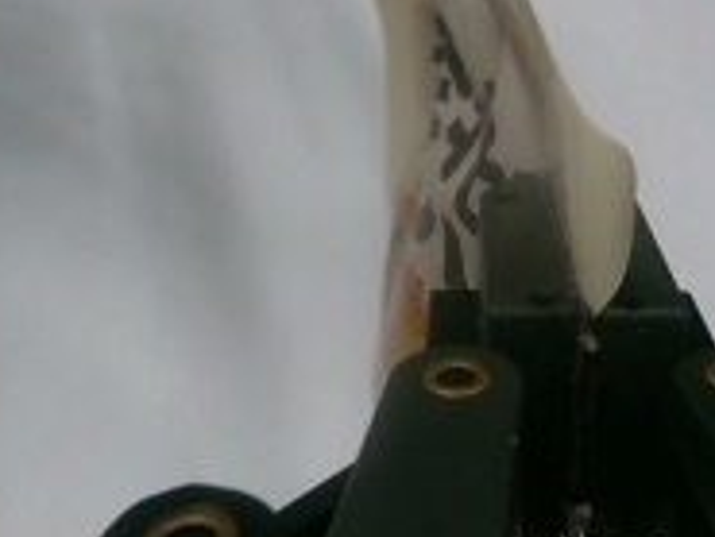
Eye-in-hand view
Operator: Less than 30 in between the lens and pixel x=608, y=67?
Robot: yes
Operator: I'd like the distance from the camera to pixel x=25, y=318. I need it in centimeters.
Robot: 38.1 cm
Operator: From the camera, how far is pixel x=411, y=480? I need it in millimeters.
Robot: 62 mm
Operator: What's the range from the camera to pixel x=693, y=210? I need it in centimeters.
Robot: 44.0 cm
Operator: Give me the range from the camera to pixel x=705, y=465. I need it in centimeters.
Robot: 6.5 cm
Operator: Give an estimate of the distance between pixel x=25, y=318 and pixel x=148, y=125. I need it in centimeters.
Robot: 11.9 cm
